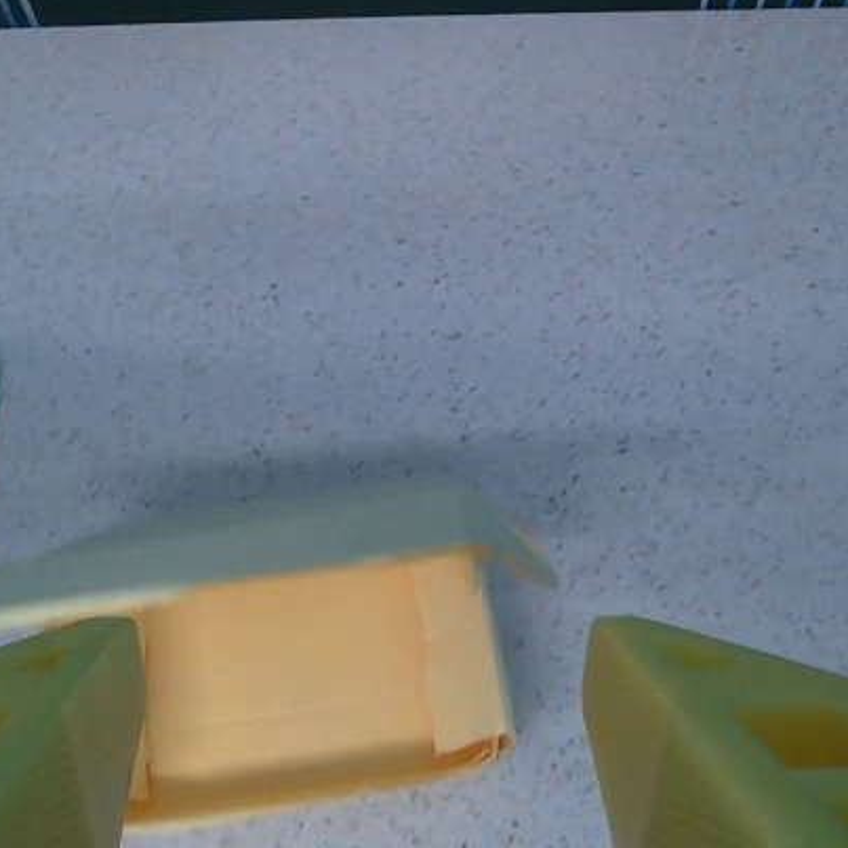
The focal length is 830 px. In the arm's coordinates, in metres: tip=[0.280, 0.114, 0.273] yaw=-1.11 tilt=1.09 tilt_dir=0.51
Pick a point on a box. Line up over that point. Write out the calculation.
Box: at (306, 680)
Where the gripper would land: below the image
Offset right in the image ≈ -0.052 m
Offset up in the image ≈ 0.065 m
Image right, in the arm's axes = (cos(yaw), sin(yaw)) = (cos(-1.11), sin(-1.11)) = (0.445, -0.896)
Image up, in the arm's axes = (-sin(yaw), cos(yaw)) = (0.896, 0.445)
Move = offset right · image right + offset up · image up = -0.052 · (0.445, -0.896) + 0.065 · (0.896, 0.445) = (0.035, 0.076) m
Target = tip + move = (0.280, 0.114) + (0.035, 0.076) = (0.315, 0.190) m
Length of the move = √(0.035² + 0.076²) = 0.084 m
Already lined up (within 0.02 m)? 0.084 ≥ 0.02, so no
